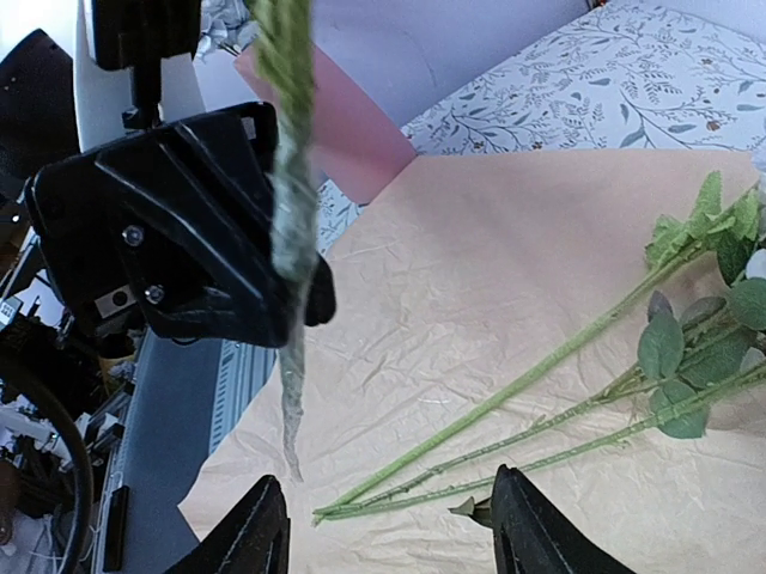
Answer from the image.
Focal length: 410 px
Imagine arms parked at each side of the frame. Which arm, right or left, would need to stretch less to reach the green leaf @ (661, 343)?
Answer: right
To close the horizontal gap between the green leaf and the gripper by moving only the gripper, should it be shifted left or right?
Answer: right
